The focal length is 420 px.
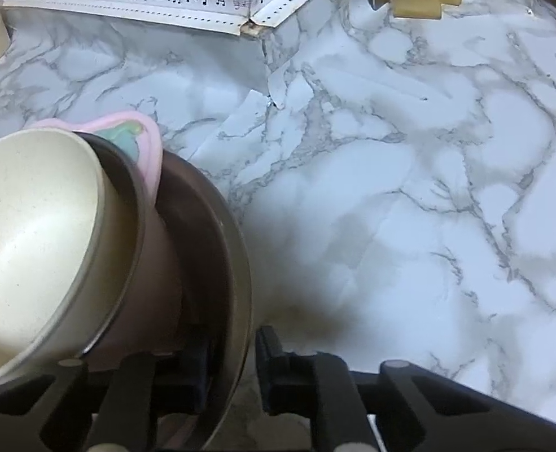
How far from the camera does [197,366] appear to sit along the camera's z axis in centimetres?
9.6

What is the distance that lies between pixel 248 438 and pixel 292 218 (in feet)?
0.383

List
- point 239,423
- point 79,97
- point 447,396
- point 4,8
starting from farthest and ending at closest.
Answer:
point 4,8 → point 79,97 → point 239,423 → point 447,396

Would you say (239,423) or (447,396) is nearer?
(447,396)

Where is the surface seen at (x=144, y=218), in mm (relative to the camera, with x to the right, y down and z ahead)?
(-41, -2, 125)

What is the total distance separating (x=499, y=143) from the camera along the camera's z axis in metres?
0.241

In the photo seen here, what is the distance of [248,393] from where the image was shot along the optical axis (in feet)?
0.594

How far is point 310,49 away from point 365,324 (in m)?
0.206

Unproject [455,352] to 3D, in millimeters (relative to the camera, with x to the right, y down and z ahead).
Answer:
(84, 59, 179)

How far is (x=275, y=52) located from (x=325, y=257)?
139 mm

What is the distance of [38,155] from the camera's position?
14.7 centimetres

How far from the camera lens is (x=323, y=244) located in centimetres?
21.8

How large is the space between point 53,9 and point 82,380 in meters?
0.397

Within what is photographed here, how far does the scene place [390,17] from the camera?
0.326 m

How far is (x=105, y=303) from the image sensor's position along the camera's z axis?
0.110m

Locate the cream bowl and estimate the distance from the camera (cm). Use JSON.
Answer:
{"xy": [0, 258], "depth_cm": 15.5}

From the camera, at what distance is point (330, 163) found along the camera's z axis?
247 mm

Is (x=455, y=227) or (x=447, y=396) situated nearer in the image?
(x=447, y=396)
